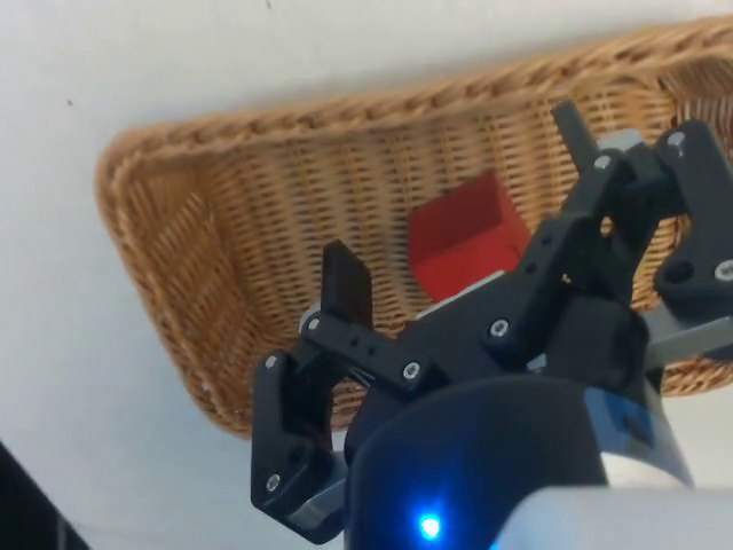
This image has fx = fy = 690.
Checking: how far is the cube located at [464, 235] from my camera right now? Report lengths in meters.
0.310
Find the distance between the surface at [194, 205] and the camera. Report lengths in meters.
0.357
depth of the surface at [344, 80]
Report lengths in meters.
0.336
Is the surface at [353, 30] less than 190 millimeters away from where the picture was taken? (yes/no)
no
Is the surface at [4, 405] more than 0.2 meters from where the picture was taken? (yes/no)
yes
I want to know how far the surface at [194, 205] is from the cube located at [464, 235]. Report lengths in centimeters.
14.1
